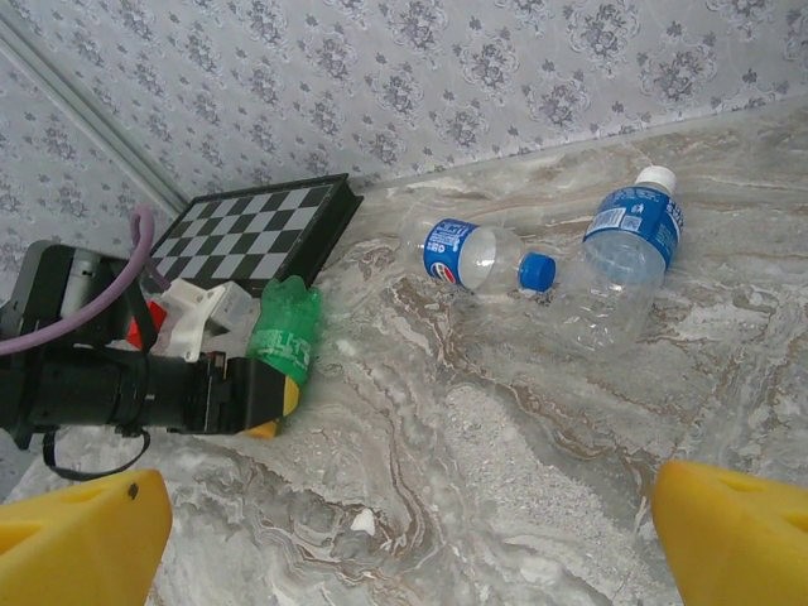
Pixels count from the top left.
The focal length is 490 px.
Which image direction, left or right, takes a centred tool toward the green bottle at (282, 340)?

left

Trimming a strip off just one side edge, which side, left or right, would you crop to cut out the blue cap at (537, 270) but keep the green bottle at (282, 340)?

right

Reading the photo right to left like a line of Arabic text, do you come to the white cap at (660, 176) before or after the photo's centre?

before

If the gripper's lateral error is its position minus the white cap at (660, 176)'s, with rightward positive in the camera view, is that error positive or negative?

negative

Pushing the blue cap at (537, 270) leftward: does that bring it nearer the image centre?

yes

